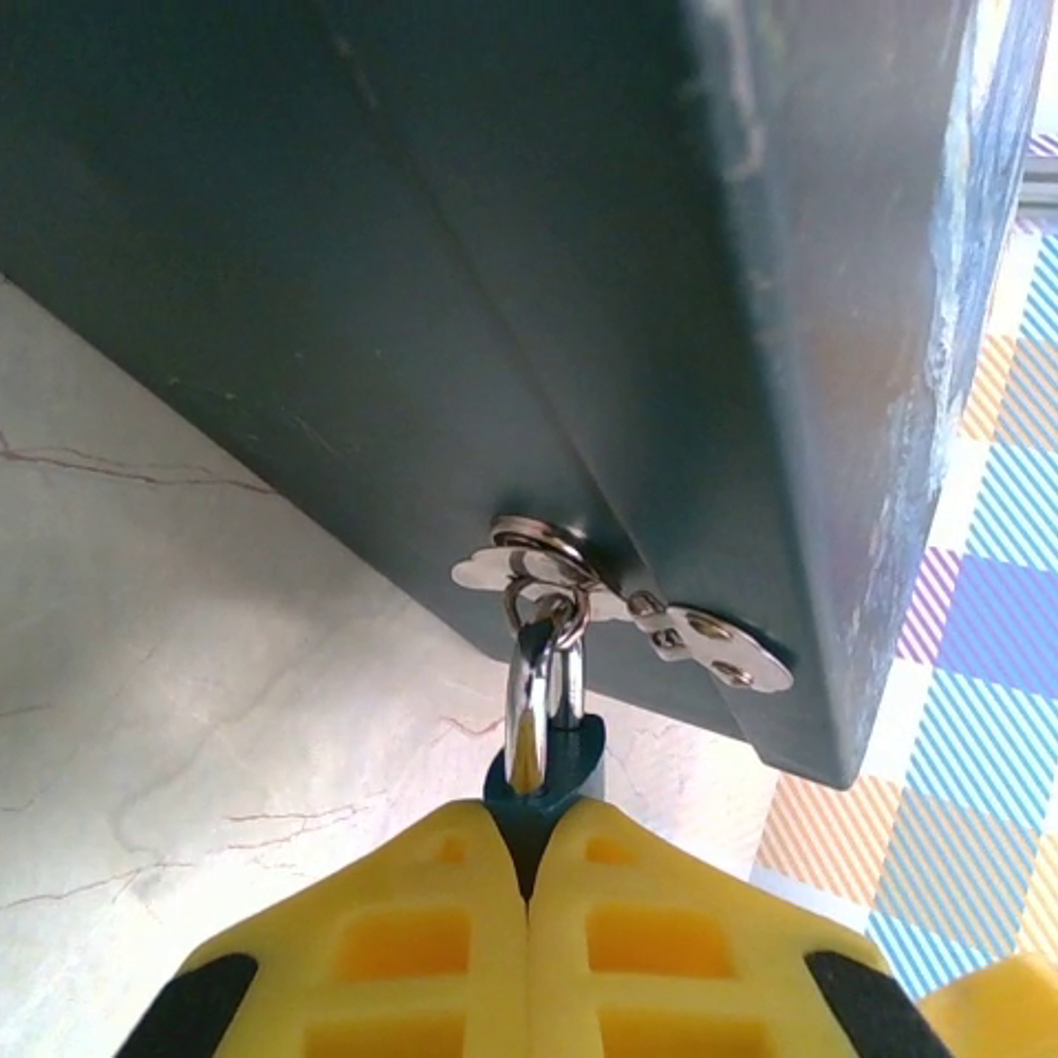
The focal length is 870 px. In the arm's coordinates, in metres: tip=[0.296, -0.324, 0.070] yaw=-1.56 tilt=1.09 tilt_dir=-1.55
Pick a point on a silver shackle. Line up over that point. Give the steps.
Silver shackle: at (527, 695)
Where the gripper would land: (188, 725)
Gap right in the picture ≈ 0.007 m
Gap up in the picture ≈ 0.016 m
Picture right, in the arm's axes = (cos(yaw), sin(yaw)) = (cos(-1.56), sin(-1.56)) = (0.011, -1.000)
Picture up, in the arm's axes = (-sin(yaw), cos(yaw)) = (1.000, 0.011)
Move = gap right × picture right + gap up × picture up = 0.007 × (0.011, -1.000) + 0.016 × (1.000, 0.011) = (0.016, -0.007) m
Goal = tip + move = (0.296, -0.324) + (0.016, -0.007) = (0.312, -0.331) m
Distance to move = √(0.016² + (-0.007)²) = 0.017 m
Lined up before moving (within 0.02 m)? 0.017 < 0.02, so yes
